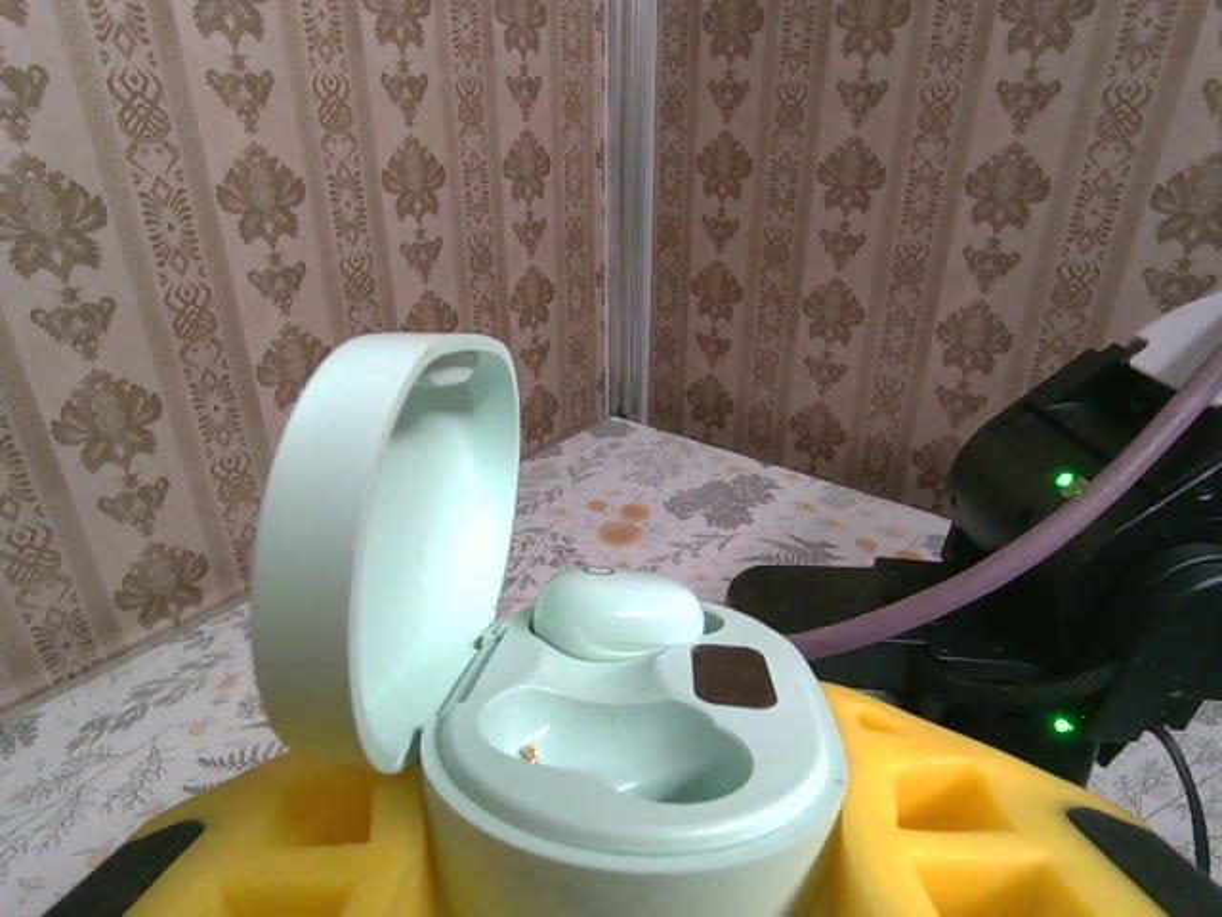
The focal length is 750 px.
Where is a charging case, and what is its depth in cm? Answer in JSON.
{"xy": [669, 782], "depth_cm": 6.8}
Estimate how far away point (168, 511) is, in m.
0.562
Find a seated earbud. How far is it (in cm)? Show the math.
Pixel: (596, 612)
Edges: (533, 614), (703, 614)
Apparent span = 703 - 533 = 170 px
Real span ≈ 2.1 cm
Depth = focal length · real span / apparent span = 750 · 2.1 / 170 = 9.3 cm
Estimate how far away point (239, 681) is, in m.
0.507
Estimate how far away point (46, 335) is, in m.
0.471
